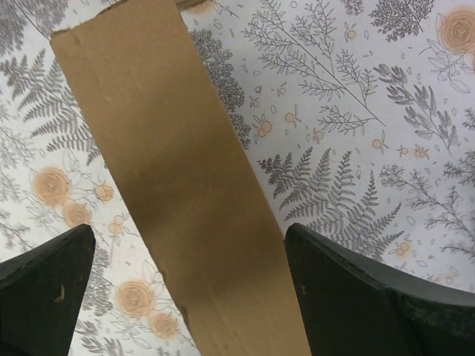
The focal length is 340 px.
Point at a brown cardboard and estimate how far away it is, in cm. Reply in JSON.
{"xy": [135, 73], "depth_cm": 15.3}
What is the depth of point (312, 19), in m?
0.32
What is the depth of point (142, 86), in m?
0.15
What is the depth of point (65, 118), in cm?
34.4
